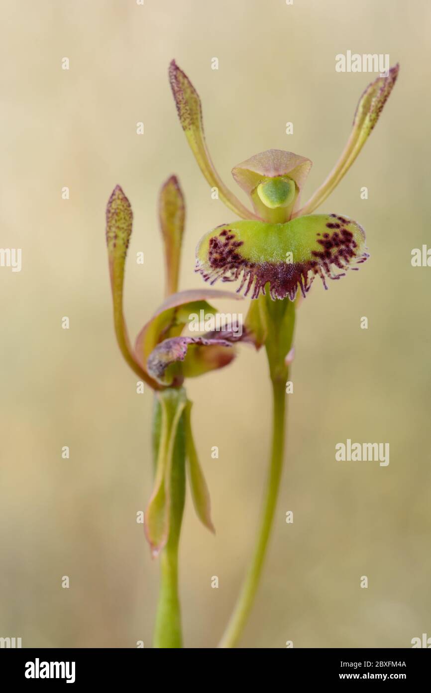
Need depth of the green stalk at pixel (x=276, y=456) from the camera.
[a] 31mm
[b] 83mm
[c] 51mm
[b] 83mm

